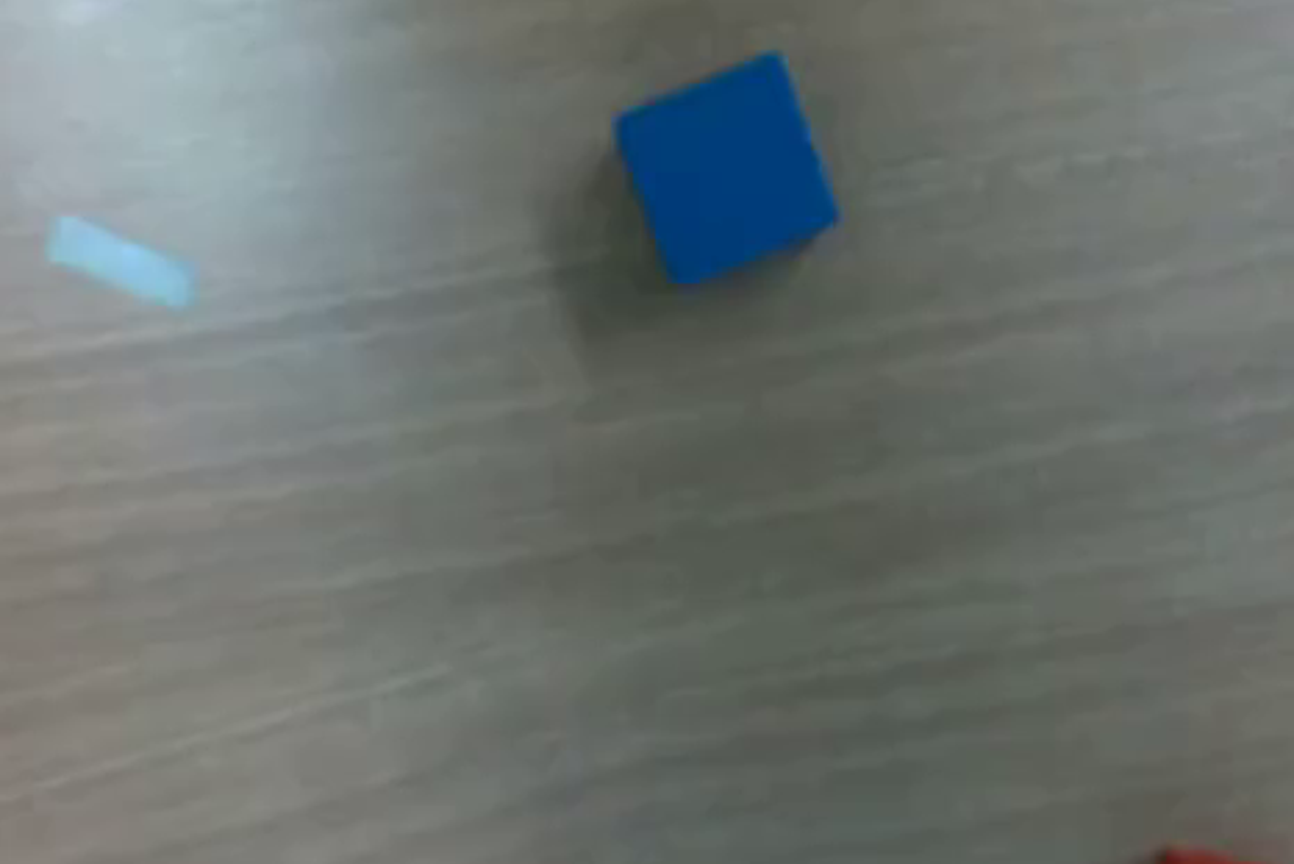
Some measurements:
the blue cube width, estimated (cm): 2.5
